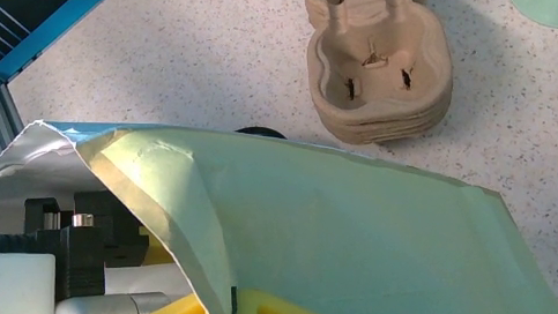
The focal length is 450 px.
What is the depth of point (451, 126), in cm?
39.2
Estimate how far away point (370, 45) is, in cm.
38.9
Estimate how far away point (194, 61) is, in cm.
54.2
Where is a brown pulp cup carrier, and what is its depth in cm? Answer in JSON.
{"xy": [377, 55], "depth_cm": 39.5}
